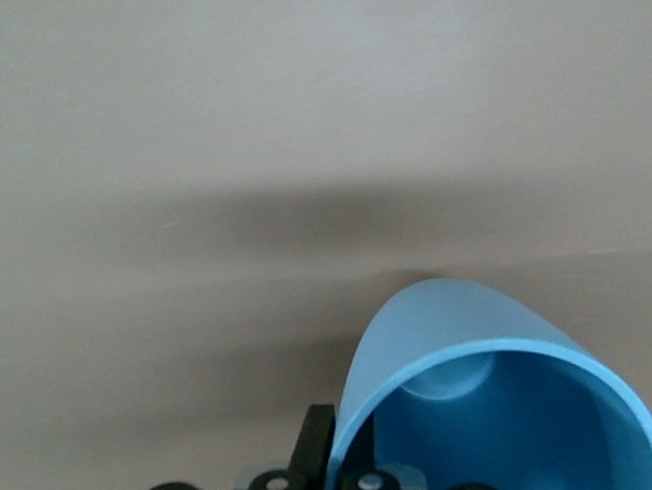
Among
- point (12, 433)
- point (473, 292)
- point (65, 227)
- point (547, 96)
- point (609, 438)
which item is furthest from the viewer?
point (12, 433)

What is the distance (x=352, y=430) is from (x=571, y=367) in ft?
0.258

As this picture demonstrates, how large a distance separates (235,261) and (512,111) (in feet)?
0.435

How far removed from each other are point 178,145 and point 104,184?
0.115ft

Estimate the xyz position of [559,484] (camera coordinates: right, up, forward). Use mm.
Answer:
(70, -72, 168)

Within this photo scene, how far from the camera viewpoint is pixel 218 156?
0.788 ft

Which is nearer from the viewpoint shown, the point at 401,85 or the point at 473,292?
the point at 473,292

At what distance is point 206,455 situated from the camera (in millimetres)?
270

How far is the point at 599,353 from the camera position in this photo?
0.252 metres

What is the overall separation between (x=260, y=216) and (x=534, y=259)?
0.119 m

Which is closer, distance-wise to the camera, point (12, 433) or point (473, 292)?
point (473, 292)

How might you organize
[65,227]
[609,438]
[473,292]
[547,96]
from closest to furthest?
[609,438] < [473,292] < [547,96] < [65,227]

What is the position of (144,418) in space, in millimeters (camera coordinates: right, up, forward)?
(-81, -77, 267)

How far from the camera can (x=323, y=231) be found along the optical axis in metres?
0.245

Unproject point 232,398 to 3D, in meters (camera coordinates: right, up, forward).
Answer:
(-0.041, -0.069, 0.264)

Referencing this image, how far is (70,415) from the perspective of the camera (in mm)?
268

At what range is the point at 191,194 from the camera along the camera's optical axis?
244mm

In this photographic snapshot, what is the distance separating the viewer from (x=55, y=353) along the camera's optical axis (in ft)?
0.859

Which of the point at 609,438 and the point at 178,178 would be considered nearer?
the point at 609,438

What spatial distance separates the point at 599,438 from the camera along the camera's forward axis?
161mm

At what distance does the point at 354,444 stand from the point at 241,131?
0.144m

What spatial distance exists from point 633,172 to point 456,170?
0.252ft

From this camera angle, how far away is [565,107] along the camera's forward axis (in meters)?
0.229
